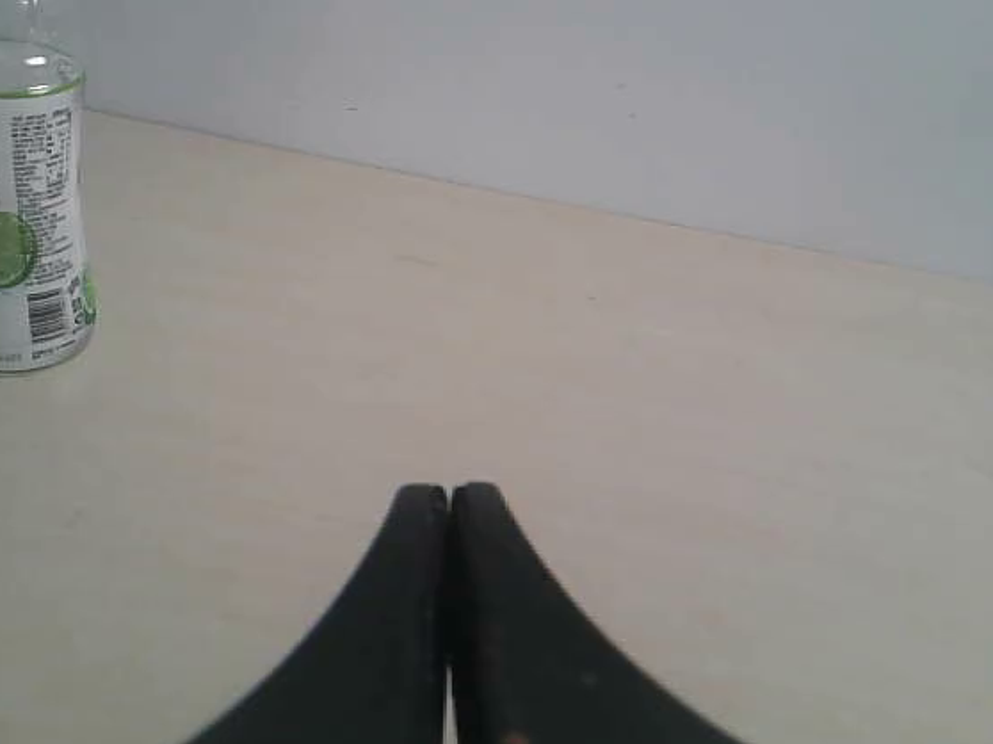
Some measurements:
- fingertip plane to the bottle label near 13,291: 23.4cm
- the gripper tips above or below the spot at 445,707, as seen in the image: above
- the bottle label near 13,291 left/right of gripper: left
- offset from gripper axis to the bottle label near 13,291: left 17.0cm, down 4.5cm
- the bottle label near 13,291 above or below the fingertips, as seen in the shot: above
